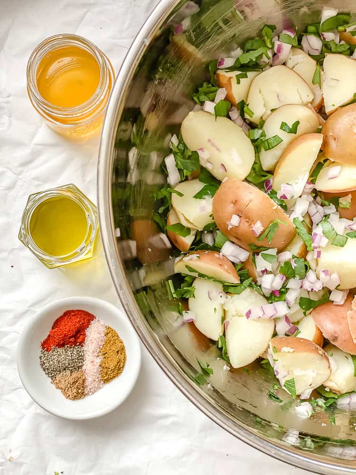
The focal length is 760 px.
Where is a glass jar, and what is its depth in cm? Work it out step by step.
Pixel: (81, 112)
Endpoints: (56, 35), (84, 137)
Size in pixels = sqrt((84 - 56)^2 + (137 - 35)^2) = 106 px
Physical size: about 7.5 cm
Distance from the camera = focal length * physical size / size in pixels = 760 * 7.5 / 106 = 53.8 cm
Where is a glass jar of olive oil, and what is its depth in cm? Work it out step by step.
Pixel: (59, 226)
Endpoints: (56, 267), (62, 186)
Size in pixels = sqrt((62 - 56)^2 + (267 - 186)^2) = 81 px
Physical size: about 6.0 cm
Distance from the camera = focal length * physical size / size in pixels = 760 * 6.0 / 81 = 56.3 cm
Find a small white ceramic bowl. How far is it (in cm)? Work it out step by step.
Pixel: (44, 383)
Endpoints: (18, 367), (140, 354)
Size in pixels = sqrt((140 - 18)^2 + (367 - 354)^2) = 123 px
Physical size: about 9.1 cm
Distance from the camera = focal length * physical size / size in pixels = 760 * 9.1 / 123 = 56.2 cm
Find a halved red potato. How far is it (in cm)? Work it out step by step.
Pixel: (249, 215)
Endpoints: (215, 193), (289, 241)
Size in pixels = sqrt((289 - 215)^2 + (241 - 193)^2) = 88 px
Physical size: about 5.6 cm
Distance from the camera = focal length * physical size / size in pixels = 760 * 5.6 / 88 = 48.4 cm
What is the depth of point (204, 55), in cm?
51.2
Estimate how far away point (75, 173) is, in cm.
57.0
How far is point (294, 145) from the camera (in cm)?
49.4
